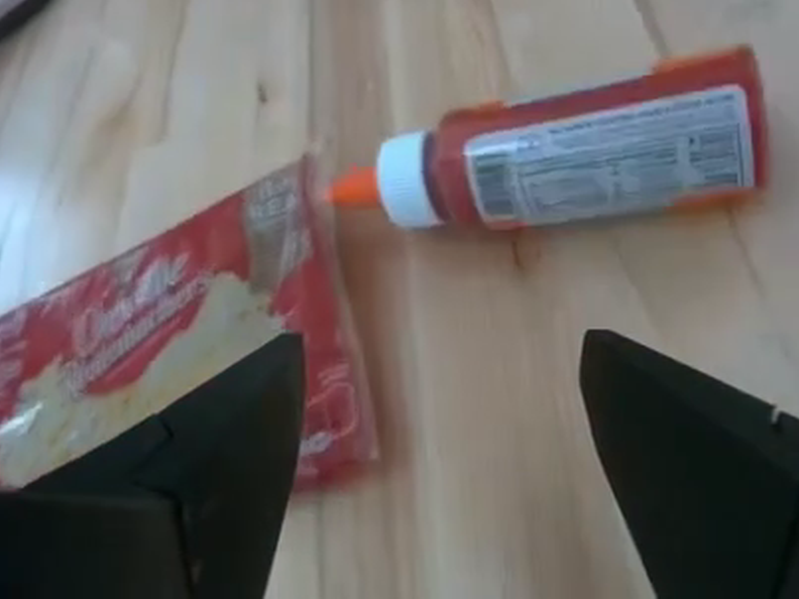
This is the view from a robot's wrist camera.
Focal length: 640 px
If a cursor moved straight across the picture from right to left, would it pass the red sauce bottle near (x=587, y=153) before the flat red popcorn packet near (x=161, y=352)? yes
To move the flat red popcorn packet near (x=161, y=352) onto the spot of the red sauce bottle near (x=587, y=153) by the shortest path, which way does it go in the image, left or right? right
